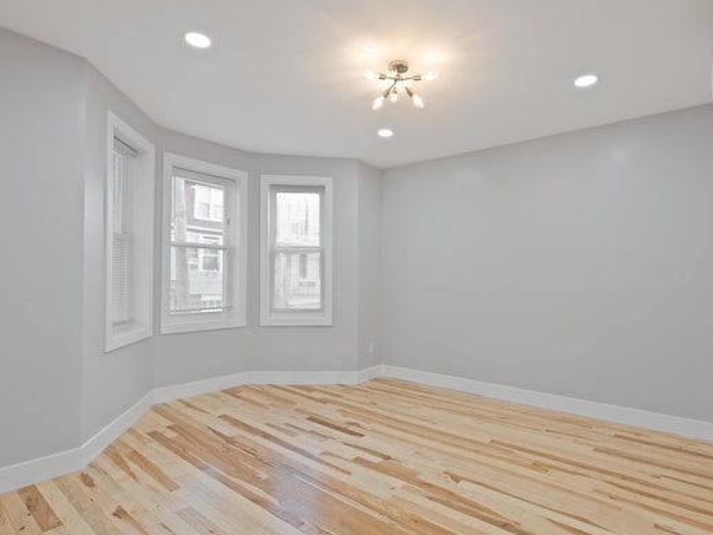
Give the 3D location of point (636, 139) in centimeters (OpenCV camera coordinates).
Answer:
(241, -110, 341)

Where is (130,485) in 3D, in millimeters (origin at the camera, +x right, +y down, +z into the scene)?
(-1321, 1285, 2427)

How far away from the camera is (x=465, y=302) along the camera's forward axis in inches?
175

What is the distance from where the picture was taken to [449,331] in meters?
4.57

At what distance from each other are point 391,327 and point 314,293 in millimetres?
1051

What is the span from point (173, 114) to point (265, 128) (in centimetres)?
77

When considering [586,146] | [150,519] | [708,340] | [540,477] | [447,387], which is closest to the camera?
[150,519]

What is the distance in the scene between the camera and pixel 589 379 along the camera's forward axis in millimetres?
3565

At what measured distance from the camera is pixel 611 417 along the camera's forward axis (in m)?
3.42

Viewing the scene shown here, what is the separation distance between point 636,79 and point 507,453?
2771mm

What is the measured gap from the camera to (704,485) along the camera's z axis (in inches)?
91.9

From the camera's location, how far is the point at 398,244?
5.08 m

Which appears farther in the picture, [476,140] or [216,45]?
[476,140]

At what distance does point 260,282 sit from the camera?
472 cm

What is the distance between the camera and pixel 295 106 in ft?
11.1

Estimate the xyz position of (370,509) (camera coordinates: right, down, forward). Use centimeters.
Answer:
(8, 129, 214)

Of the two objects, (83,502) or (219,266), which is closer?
(83,502)

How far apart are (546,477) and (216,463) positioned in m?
2.13

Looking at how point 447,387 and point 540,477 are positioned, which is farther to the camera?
point 447,387

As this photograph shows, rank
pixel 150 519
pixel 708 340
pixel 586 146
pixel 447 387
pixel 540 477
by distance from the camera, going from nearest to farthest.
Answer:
pixel 150 519 < pixel 540 477 < pixel 708 340 < pixel 586 146 < pixel 447 387

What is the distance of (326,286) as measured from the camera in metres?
4.82

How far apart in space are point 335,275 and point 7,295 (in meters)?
2.96

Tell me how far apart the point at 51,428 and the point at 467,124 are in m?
3.84
